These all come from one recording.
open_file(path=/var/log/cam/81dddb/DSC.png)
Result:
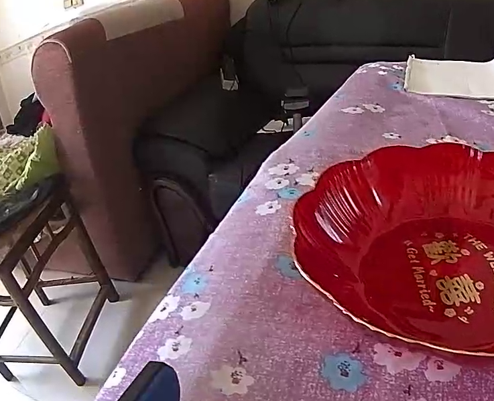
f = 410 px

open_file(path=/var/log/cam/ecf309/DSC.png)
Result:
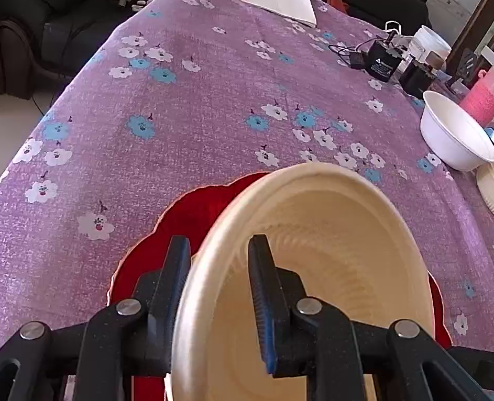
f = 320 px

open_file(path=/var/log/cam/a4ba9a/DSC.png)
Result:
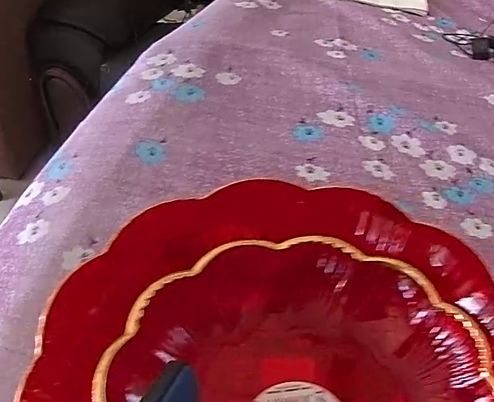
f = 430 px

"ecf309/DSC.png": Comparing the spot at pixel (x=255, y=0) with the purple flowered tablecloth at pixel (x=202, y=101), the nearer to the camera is the purple flowered tablecloth at pixel (x=202, y=101).
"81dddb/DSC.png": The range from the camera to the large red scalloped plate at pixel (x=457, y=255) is 0.8 feet.
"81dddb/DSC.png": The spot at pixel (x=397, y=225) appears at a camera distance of 0.9 feet.
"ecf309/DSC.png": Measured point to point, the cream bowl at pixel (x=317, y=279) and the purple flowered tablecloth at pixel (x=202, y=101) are 0.6 feet apart.
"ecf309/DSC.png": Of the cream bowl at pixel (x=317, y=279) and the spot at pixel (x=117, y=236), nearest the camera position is the cream bowl at pixel (x=317, y=279).
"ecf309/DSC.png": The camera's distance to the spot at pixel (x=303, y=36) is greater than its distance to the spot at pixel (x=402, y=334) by 1.4 feet.
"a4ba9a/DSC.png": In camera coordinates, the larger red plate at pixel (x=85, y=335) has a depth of 0.5 feet.
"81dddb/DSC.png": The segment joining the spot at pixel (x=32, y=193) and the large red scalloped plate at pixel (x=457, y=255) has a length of 4.1 feet.
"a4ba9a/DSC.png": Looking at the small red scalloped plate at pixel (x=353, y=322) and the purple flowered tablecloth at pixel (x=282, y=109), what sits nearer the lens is the small red scalloped plate.
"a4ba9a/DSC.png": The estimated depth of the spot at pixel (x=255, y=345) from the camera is 0.6 feet.
